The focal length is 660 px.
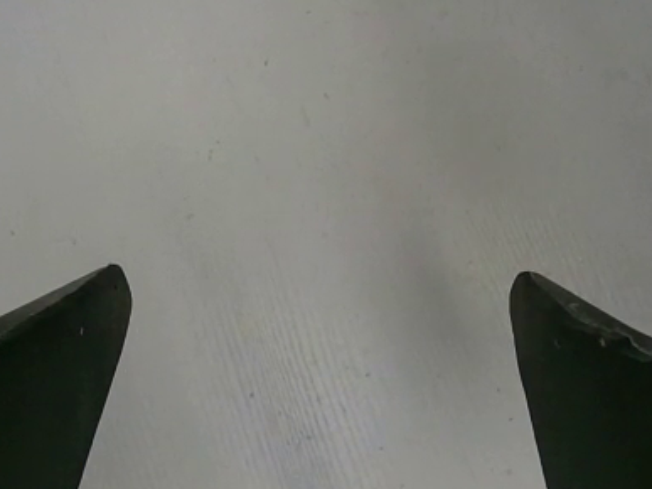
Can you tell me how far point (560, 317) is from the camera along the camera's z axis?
0.384 feet

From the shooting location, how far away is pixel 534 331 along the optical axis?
0.435 feet

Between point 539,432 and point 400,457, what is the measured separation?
0.19m

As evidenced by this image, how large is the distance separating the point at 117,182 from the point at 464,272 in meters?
0.19

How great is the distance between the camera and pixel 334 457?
0.32 meters

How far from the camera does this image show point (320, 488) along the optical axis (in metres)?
0.32

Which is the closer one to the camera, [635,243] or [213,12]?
[635,243]

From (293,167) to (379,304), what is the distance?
0.267ft

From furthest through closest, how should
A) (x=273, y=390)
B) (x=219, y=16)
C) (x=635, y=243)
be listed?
(x=219, y=16), (x=273, y=390), (x=635, y=243)

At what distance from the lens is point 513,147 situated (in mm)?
316

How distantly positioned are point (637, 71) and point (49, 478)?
30.1cm

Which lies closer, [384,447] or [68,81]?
[384,447]

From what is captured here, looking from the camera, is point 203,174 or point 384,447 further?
point 203,174

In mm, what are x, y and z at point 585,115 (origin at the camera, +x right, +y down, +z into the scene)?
(125, -62, 311)

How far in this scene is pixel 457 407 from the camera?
0.31 meters

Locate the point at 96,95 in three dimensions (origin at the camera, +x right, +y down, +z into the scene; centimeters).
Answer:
(-12.6, -8.2, 36.1)

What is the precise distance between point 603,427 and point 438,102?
0.25 meters

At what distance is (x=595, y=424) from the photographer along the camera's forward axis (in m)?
0.10

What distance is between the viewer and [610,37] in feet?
1.02

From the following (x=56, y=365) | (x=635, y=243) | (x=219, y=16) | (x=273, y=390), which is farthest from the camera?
(x=219, y=16)

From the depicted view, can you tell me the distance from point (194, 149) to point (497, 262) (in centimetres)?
16.6

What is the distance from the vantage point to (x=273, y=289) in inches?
13.11

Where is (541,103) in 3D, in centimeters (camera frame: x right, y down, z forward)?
(10.5, -6.9, 31.5)
